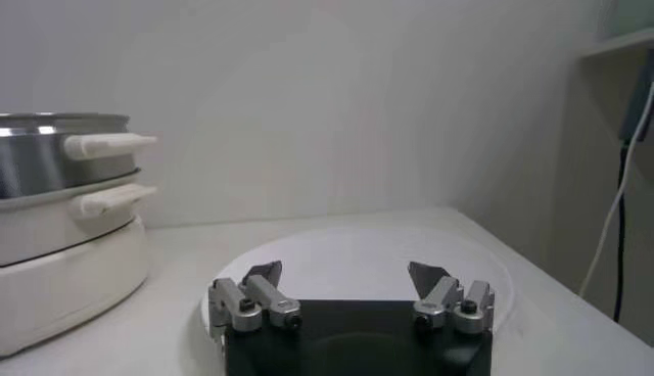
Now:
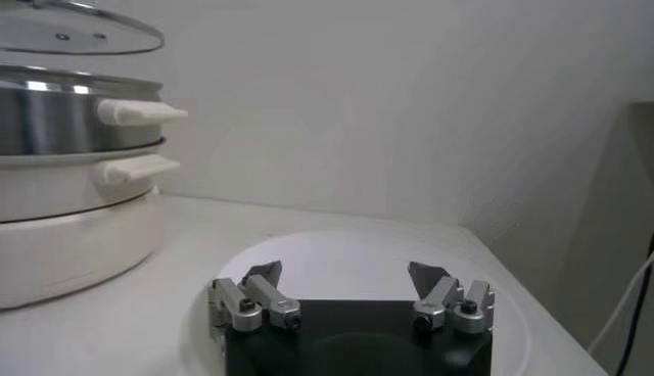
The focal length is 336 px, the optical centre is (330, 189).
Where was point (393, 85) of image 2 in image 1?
[355, 82]
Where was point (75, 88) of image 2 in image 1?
[39, 129]
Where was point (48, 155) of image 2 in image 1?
[20, 197]
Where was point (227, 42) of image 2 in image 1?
[189, 71]
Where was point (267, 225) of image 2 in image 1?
[257, 238]
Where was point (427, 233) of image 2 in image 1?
[415, 217]
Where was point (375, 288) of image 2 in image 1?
[367, 274]
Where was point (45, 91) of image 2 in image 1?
[10, 136]
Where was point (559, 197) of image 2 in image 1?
[534, 159]
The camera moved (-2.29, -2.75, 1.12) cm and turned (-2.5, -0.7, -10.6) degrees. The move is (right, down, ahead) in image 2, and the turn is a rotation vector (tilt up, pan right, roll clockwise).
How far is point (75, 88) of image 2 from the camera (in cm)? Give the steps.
Same point in image 1: (39, 129)
Lens distortion: small
With the camera's turn undone = (39, 129) rotated by (2.5, 0.7, 10.6) degrees = (60, 62)
Parallax in y = 62 - 88 = -26 px
Pixels from centre = 62 - 189 = -127 px
Depth = (focal length × move down - pixels from centre × move ahead) / parallax = (336 × (-2.75) - (-127) × 1.12) / (-26) = (-924 - (-142.24)) / (-26) = -781.76 / (-26) = 30.1 cm
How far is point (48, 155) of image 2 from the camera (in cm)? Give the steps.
Same point in image 1: (20, 197)
Lens distortion: small
With the camera's turn undone = (20, 197) rotated by (2.5, 0.7, 10.6) degrees = (32, 126)
Parallax in y = 126 - 155 = -29 px
Pixels from centre = 126 - 189 = -63 px
Depth = (focal length × move down - pixels from centre × move ahead) / parallax = (336 × (-2.75) - (-63) × 1.12) / (-29) = (-924 - (-70.56)) / (-29) = -853.44 / (-29) = 29.4 cm
